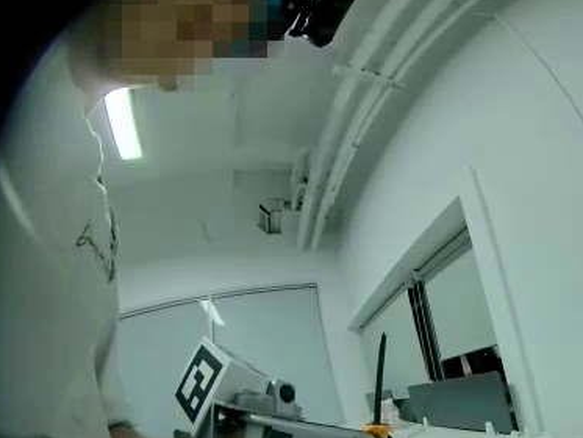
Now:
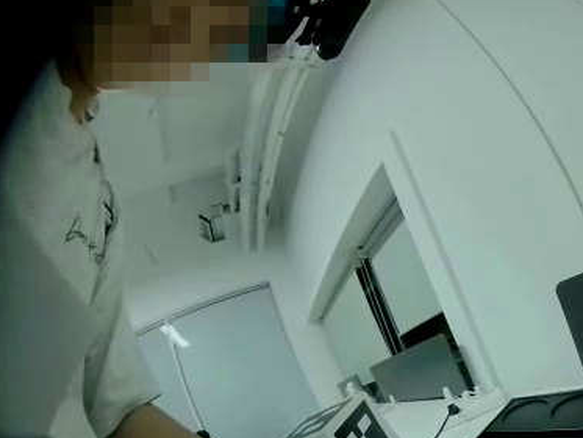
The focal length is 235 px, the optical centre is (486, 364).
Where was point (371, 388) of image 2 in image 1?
[398, 404]
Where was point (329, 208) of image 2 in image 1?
[392, 227]
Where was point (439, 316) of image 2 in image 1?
[490, 350]
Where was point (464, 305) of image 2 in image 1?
[521, 346]
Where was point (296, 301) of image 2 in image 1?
[339, 306]
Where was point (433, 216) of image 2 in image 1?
[504, 258]
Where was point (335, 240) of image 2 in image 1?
[394, 258]
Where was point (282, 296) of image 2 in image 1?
[326, 299]
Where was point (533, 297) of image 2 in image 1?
out of view
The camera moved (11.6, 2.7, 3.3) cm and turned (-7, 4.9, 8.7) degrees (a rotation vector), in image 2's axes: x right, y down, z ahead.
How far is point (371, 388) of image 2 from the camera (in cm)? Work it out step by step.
Same point in image 1: (398, 404)
Lens distortion: too large to triangulate
Depth by eye ~ 204.9 cm
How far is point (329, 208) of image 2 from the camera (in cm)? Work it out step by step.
Same point in image 1: (392, 227)
Lens distortion: too large to triangulate
Depth by eye ~ 113.5 cm
